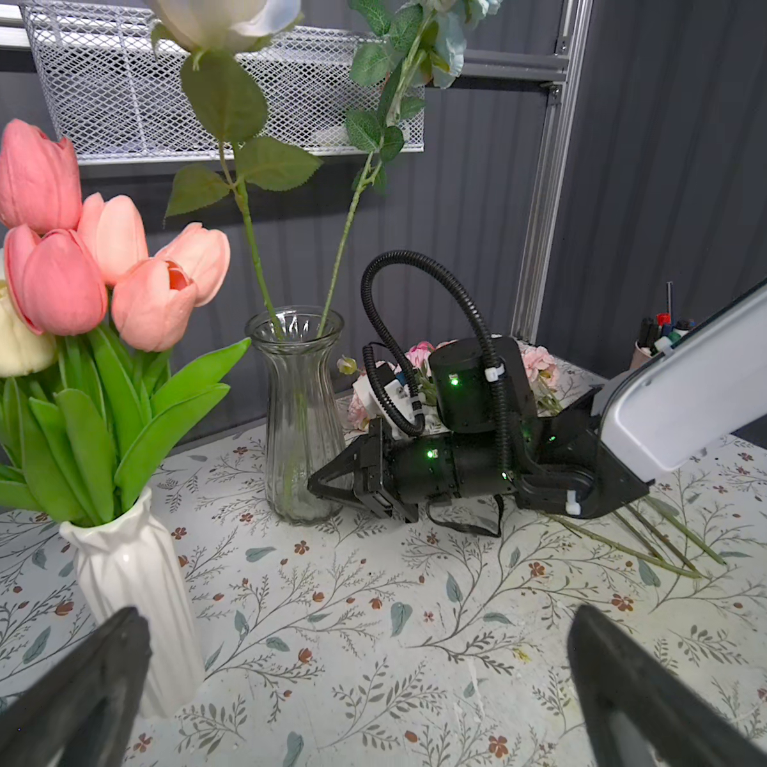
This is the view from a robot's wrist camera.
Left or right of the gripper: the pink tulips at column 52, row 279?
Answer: left
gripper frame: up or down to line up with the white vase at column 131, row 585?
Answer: down
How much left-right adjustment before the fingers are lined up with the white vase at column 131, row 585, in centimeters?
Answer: 13.8 centimeters to the left
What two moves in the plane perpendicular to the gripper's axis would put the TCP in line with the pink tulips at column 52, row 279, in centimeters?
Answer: 12.6 centimeters to the left and 4.3 centimeters up
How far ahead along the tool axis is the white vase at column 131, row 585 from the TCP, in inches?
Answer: about 4.8 inches
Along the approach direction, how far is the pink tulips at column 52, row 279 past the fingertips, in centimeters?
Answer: about 11.6 centimeters
